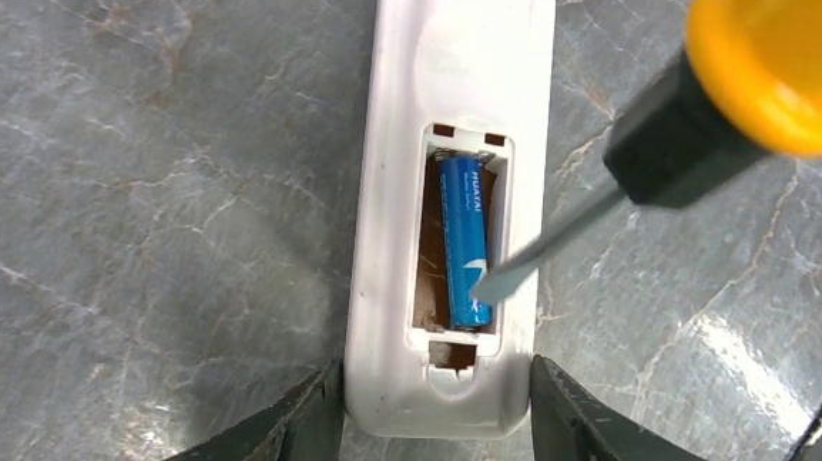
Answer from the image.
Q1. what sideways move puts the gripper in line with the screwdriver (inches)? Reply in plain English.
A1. That's 1.2in right.

